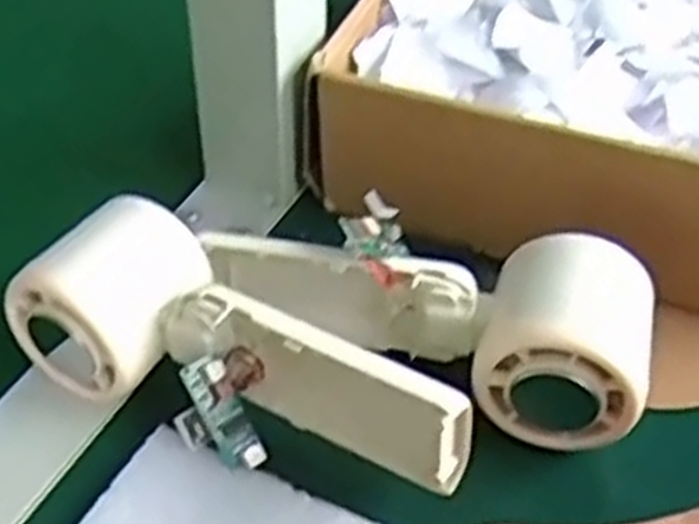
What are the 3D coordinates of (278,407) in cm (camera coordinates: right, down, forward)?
(-2.5, 5.1, 37.8)

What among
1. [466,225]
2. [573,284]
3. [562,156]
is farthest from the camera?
[466,225]

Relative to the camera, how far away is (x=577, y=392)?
1.170 ft

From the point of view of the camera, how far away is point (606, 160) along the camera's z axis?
1.284ft

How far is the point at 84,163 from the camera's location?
0.504 m

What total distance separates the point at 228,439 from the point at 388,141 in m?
0.136

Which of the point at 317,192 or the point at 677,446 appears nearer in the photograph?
the point at 677,446

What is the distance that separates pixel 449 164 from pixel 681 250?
0.092 m

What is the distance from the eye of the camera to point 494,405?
37.3cm

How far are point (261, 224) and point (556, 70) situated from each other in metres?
0.140

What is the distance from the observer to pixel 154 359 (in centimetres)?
37.0

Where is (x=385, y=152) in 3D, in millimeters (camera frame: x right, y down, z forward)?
(14, -44, 429)

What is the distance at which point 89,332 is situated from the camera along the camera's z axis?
357mm

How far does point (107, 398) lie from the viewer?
0.374 m

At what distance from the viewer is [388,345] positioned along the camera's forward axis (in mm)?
409

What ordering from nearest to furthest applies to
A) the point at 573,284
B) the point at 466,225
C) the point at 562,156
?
1. the point at 573,284
2. the point at 562,156
3. the point at 466,225

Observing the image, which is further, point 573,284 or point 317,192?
point 317,192

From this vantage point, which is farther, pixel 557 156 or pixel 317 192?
pixel 317 192

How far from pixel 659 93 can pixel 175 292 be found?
0.663 ft

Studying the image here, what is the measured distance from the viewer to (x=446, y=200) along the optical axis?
43.5 centimetres

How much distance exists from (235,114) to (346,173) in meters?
0.051

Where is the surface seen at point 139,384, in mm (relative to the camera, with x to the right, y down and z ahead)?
(-72, 42, 370)

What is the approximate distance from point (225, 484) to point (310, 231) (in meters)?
0.143
